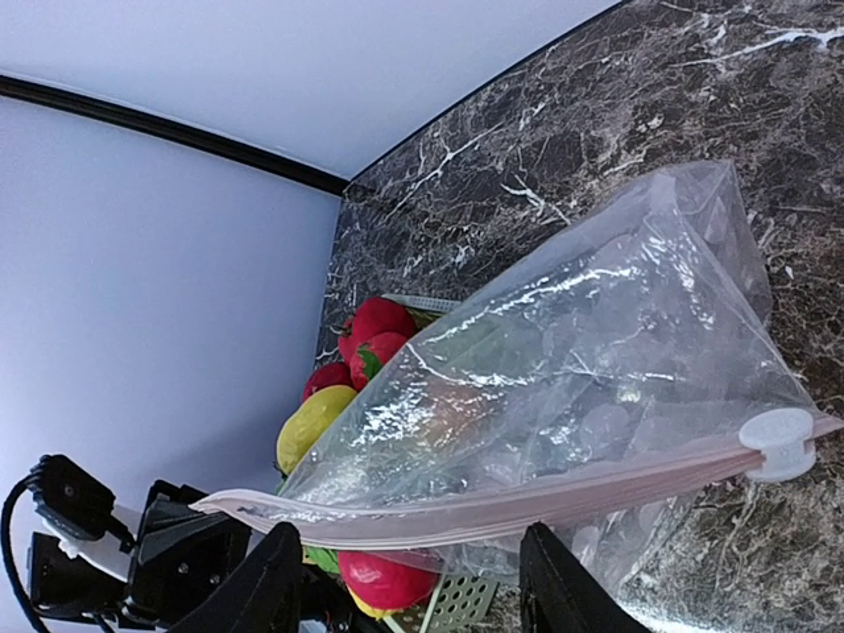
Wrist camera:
Should you shift left or right to be lined up with the food at pixel <321, 409>? Reply in plain English. -> To bring the tool in line with the food at pixel <321, 409>, nudge it left.
Along the gripper's axis, how far is the food at pixel <321, 409> ahead of the jaws? Reply in plain English. -> To be level with the food at pixel <321, 409>, the gripper must still advance 222 mm.
